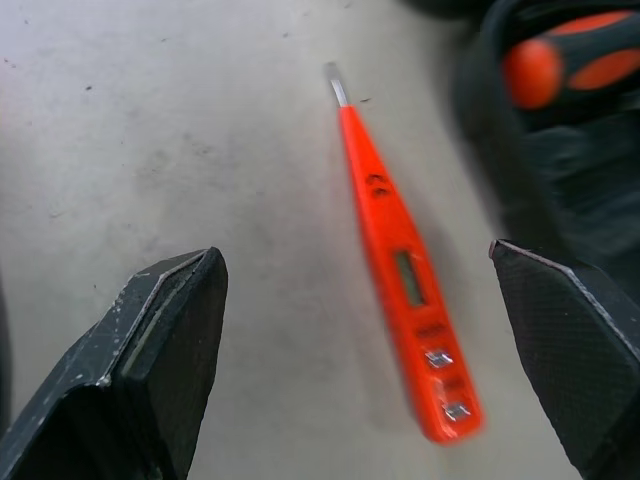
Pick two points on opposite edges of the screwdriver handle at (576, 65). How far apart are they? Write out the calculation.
True size ≈ 2.7 cm
Endpoints: (566, 23), (585, 99)
Apparent size = sqrt((585 - 566)^2 + (99 - 23)^2) = 78 px
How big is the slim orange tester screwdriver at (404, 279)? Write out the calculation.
True size ≈ 12.8 cm
Endpoints: (333, 64), (458, 439)
Apparent size = sqrt((458 - 333)^2 + (439 - 64)^2) = 395 px
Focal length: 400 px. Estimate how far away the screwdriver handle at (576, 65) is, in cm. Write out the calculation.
Distance = focal length * true size / apparent size = 400 * 2.7 / 78 = 13.8 cm
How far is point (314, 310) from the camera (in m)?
0.119
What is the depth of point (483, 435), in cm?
11.7
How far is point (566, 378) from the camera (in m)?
0.070
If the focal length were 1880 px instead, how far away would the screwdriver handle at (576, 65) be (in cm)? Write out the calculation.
Distance = focal length * true size / apparent size = 1880 * 2.7 / 78 = 65.1 cm
